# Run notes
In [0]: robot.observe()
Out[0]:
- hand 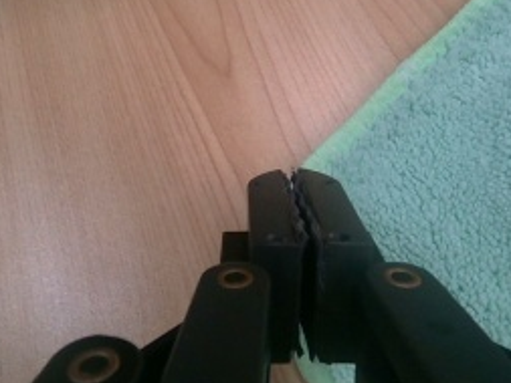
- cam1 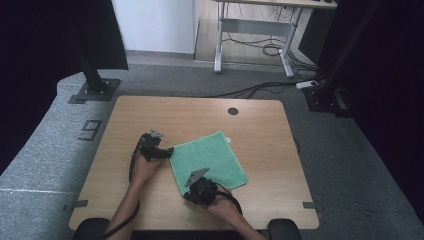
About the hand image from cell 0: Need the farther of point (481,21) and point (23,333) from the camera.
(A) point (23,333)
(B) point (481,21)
B
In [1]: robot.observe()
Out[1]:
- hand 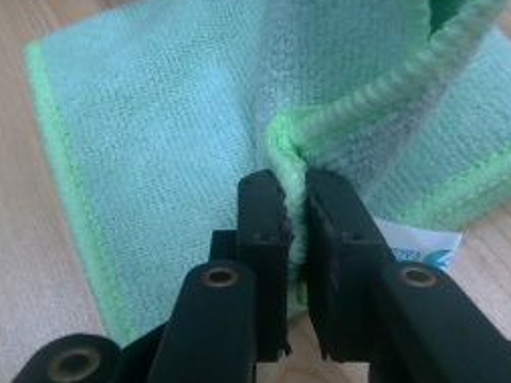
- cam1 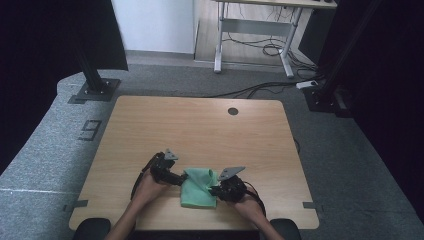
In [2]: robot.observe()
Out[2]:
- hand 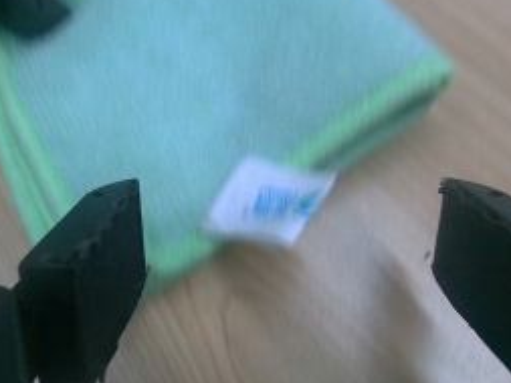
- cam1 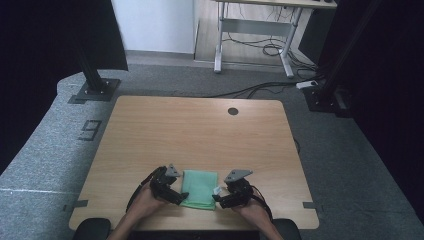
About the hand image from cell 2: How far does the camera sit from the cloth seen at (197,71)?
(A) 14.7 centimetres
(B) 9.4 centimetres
A
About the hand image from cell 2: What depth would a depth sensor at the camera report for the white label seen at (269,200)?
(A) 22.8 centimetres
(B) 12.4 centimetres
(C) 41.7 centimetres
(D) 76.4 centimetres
B
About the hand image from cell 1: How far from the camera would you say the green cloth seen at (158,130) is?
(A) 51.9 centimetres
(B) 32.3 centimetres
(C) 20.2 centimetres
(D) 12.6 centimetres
D
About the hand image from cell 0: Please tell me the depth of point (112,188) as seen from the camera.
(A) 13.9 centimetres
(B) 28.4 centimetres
A
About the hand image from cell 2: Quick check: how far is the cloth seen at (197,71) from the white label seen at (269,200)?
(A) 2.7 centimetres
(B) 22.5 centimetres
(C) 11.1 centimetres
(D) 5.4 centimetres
D
